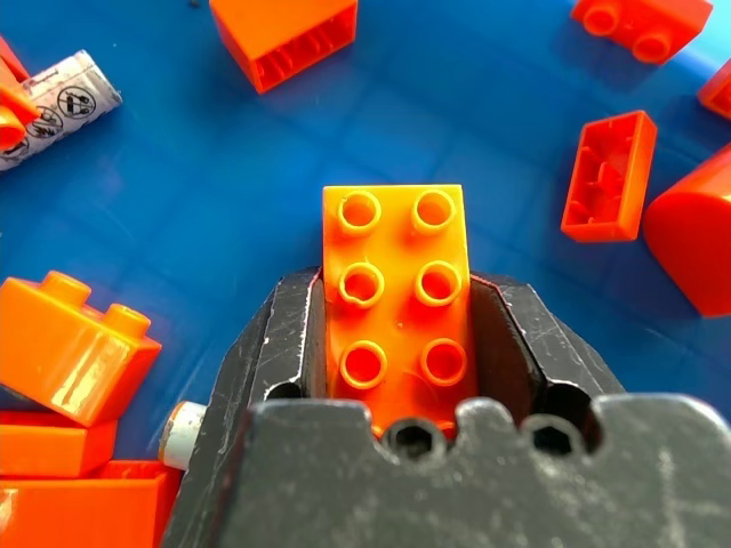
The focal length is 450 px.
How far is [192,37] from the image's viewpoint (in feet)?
0.435

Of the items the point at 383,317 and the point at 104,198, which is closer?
the point at 383,317

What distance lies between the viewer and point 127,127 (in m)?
0.126

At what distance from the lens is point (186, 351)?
0.115m

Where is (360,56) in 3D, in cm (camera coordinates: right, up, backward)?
(0.0, 6.6, -13.6)

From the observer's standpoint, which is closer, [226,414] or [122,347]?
[226,414]

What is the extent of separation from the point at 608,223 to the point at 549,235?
17 mm

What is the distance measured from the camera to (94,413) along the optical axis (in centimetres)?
9.3

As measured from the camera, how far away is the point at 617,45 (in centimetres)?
14.9

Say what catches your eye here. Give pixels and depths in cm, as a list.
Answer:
- silvery-white battery [59,96]: 11.4 cm
- flat orange brick [395,295]: 9.5 cm

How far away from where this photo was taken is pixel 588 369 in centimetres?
6.6

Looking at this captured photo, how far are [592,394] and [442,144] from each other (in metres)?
0.091

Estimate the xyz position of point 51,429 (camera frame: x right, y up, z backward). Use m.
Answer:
(-0.063, -0.032, -0.091)

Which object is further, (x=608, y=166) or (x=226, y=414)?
(x=608, y=166)

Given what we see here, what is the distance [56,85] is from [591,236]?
146 millimetres

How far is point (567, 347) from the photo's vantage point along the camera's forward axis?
0.069 metres

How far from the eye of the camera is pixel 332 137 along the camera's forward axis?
13.0 centimetres

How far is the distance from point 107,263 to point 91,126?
4.0 centimetres
